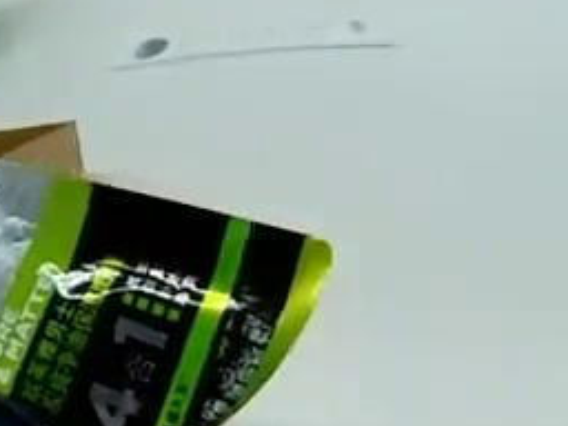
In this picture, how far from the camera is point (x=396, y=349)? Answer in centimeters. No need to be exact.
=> 23
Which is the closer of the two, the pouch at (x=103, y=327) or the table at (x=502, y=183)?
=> pouch
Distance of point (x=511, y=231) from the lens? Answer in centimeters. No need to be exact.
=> 26
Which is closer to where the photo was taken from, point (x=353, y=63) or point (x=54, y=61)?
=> point (x=353, y=63)
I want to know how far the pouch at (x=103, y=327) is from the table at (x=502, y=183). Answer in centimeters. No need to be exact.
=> 26
